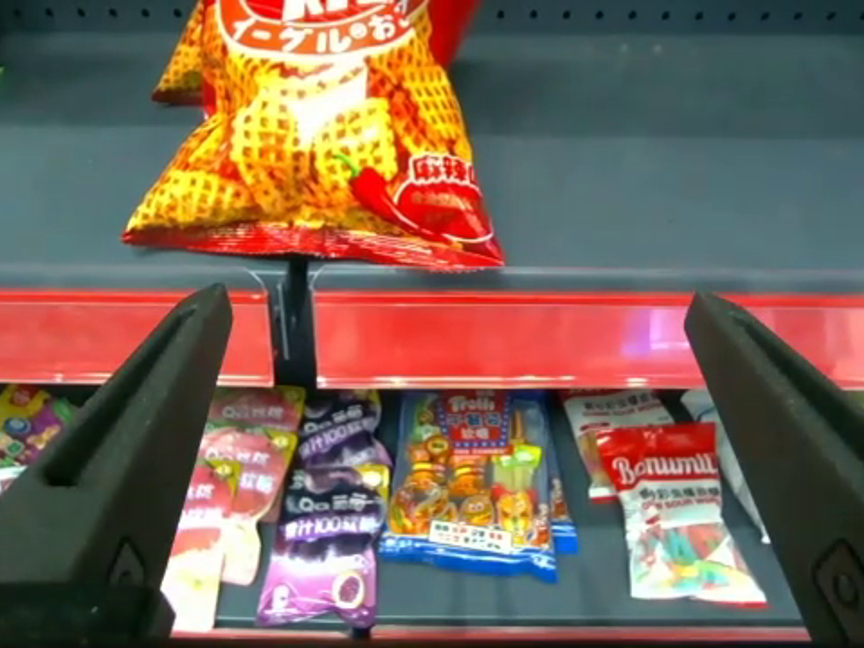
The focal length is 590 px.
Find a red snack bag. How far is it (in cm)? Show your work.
Position in the image: (657, 458)
Opposite edges: (659, 426), (698, 598)
Size in pixels = √((698 − 659)² + (598 − 426)²) = 176 px
Real size ≈ 17.5 cm
Depth = focal length × real size ÷ size in pixels = 590 × 17.5 ÷ 176 = 58.7 cm
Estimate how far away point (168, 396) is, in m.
0.093
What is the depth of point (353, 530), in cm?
57.5
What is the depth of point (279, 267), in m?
0.228
